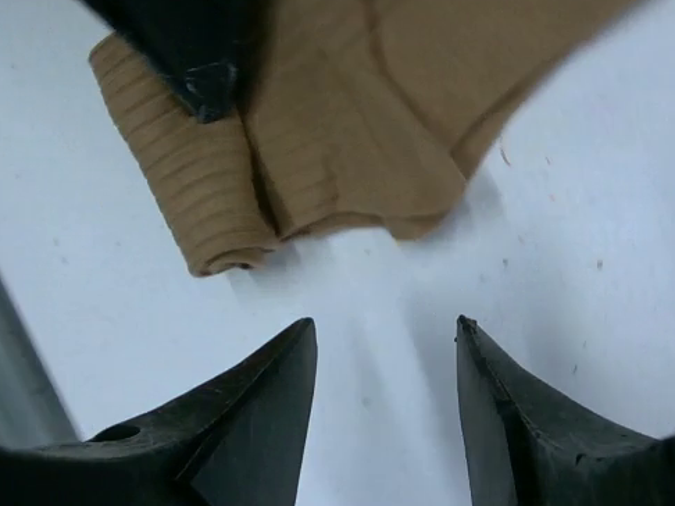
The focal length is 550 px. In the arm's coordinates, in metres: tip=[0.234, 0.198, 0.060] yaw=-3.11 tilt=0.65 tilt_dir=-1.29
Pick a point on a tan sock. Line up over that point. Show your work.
Tan sock: at (411, 39)
Where the gripper would land: (417, 281)
Error right in the image ≈ 0.000 m
Error up in the image ≈ 0.082 m
Image right, in the arm's axes = (cos(yaw), sin(yaw)) = (cos(-3.11), sin(-3.11)) = (-1.000, -0.032)
Image up, in the arm's axes = (-sin(yaw), cos(yaw)) = (0.032, -1.000)
Move = error right × image right + error up × image up = 0.000 × (-1.000, -0.032) + 0.082 × (0.032, -1.000) = (0.003, -0.082) m
New position = tip + move = (0.234, 0.198) + (0.003, -0.082) = (0.237, 0.116) m
Distance to move = √(0.003² + (-0.082)²) = 0.082 m
Lined up already (within 0.02 m)? 0.082 ≥ 0.02, so no
